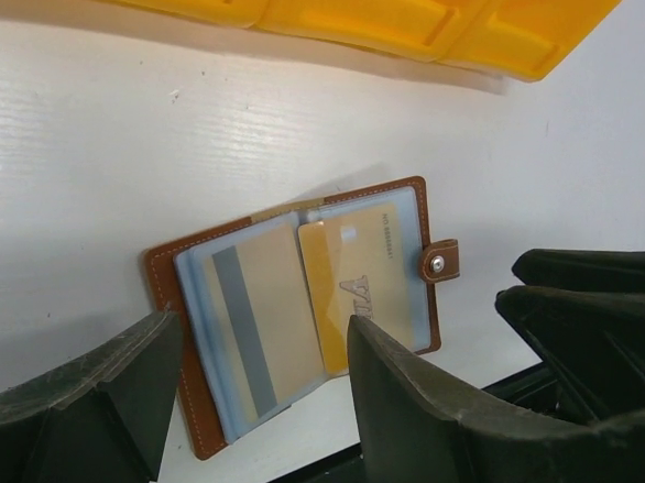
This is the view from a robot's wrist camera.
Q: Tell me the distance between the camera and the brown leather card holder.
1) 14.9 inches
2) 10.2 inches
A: 2) 10.2 inches
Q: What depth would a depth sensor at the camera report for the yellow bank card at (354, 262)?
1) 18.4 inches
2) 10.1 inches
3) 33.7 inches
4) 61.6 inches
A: 2) 10.1 inches
